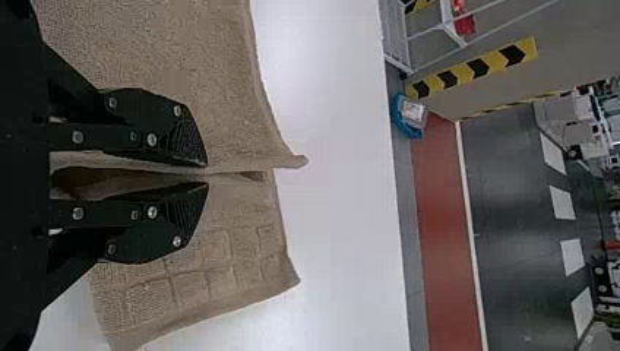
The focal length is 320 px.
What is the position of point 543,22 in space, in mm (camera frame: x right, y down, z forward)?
(1244, -825, 1712)

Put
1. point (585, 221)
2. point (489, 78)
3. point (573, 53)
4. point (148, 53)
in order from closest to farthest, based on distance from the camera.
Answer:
1. point (148, 53)
2. point (573, 53)
3. point (489, 78)
4. point (585, 221)

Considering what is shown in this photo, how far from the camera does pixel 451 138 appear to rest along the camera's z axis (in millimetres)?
2809

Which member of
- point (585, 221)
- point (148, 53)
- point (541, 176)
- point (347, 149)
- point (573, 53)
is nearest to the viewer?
point (148, 53)

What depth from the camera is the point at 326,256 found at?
37.3 cm

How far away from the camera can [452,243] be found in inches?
97.71

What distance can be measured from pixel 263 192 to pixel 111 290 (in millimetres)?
140

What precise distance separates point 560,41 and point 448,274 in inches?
64.21

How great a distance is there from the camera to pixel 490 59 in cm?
190.1

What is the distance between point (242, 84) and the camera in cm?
30.8

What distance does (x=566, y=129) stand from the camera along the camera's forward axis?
21.937ft

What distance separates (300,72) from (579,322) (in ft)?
22.93

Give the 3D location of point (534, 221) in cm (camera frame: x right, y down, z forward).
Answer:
(301.9, 65.2, 432.4)

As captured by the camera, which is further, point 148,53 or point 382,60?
point 382,60

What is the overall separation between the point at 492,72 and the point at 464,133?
47.03 inches

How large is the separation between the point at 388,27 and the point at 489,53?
0.66 metres

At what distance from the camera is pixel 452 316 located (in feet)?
7.56

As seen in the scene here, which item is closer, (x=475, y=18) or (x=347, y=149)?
(x=347, y=149)

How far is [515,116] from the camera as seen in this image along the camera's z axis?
4.58 metres

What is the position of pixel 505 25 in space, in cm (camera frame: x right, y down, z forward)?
(106.7, -83.2, 176.1)

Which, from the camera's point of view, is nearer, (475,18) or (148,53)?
(148,53)

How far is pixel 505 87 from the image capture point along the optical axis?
2172 millimetres

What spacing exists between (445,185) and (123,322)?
103.21 inches
